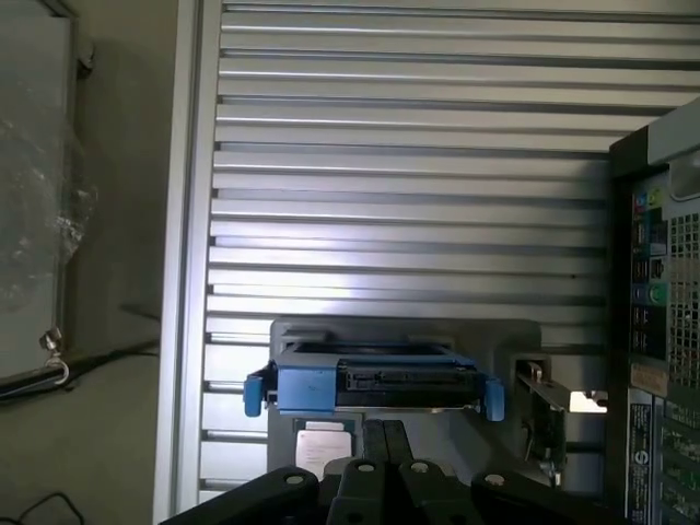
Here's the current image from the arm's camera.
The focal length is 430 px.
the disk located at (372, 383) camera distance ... 0.195 m.
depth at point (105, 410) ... 1.199 m.
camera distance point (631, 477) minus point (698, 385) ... 0.057 m.
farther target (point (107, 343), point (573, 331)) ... Point (107, 343).
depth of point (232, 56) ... 0.367 m.
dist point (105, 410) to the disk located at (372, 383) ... 1.271 m.
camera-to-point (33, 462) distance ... 1.197 m.
